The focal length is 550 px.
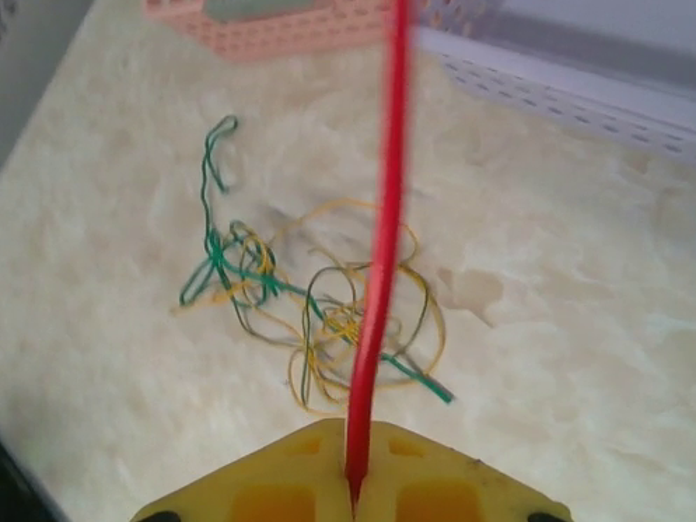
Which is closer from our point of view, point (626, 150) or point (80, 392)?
point (626, 150)

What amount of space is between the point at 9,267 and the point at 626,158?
532 mm

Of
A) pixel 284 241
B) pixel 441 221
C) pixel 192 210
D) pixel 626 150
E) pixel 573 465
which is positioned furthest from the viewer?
pixel 192 210

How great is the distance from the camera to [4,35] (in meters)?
0.585

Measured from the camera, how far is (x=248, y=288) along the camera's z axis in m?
0.379

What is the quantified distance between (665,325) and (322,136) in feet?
0.786

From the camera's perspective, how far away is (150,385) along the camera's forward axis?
1.315 feet

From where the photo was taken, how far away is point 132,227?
0.454 m

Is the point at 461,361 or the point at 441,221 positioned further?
the point at 441,221

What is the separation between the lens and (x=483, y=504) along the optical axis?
67 millimetres

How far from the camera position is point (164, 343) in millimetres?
405

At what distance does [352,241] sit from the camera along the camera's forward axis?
0.350 m

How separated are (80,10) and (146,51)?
0.196 meters

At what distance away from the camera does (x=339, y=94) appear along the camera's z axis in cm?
38.4

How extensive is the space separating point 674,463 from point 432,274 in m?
0.147

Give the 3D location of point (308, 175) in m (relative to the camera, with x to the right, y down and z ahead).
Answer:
(-0.027, -0.059, 0.379)

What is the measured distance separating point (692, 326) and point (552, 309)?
0.204 ft

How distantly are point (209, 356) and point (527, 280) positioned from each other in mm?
218

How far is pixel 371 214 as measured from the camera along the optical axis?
0.347m

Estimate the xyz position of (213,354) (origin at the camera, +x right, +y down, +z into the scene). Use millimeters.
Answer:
(-92, 64, 381)

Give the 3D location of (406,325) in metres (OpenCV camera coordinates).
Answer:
(0.034, 0.037, 0.318)

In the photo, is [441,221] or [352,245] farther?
[352,245]

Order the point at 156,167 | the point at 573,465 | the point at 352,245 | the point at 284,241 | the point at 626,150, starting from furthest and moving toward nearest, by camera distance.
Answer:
the point at 156,167 → the point at 284,241 → the point at 352,245 → the point at 626,150 → the point at 573,465
